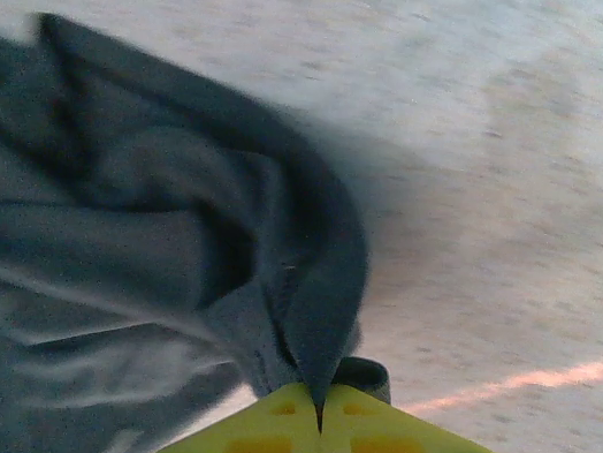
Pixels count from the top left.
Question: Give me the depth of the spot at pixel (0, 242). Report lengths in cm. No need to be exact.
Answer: Roughly 26 cm from the viewpoint.

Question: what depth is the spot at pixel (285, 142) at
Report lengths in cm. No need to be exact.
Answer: Close to 20 cm.

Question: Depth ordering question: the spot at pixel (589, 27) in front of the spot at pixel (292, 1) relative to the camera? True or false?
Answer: True.

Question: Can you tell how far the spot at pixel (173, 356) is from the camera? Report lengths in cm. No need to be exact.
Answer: Somewhere near 26 cm.

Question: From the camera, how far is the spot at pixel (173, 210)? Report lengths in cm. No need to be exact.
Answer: 23 cm from the camera.

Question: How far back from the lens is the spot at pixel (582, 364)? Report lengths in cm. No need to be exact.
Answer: It's roughly 17 cm from the lens.

